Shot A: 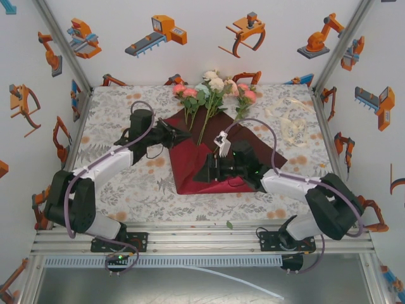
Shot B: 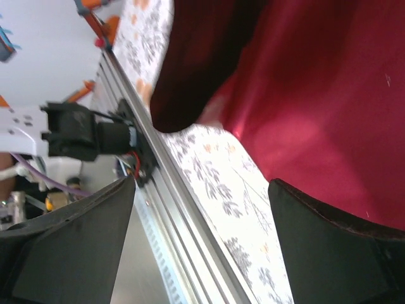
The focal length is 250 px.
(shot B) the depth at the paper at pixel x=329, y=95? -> The depth is 7.6 inches.
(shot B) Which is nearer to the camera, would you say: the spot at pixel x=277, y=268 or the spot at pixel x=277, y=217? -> That's the spot at pixel x=277, y=217.
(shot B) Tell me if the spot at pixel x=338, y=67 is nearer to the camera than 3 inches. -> no
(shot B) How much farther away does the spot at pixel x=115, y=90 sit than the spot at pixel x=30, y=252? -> 20.1 inches.
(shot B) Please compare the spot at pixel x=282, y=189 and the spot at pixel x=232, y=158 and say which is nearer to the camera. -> Looks like the spot at pixel x=282, y=189.
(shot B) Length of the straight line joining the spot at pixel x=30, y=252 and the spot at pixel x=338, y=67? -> Straight line: 8.4 inches.
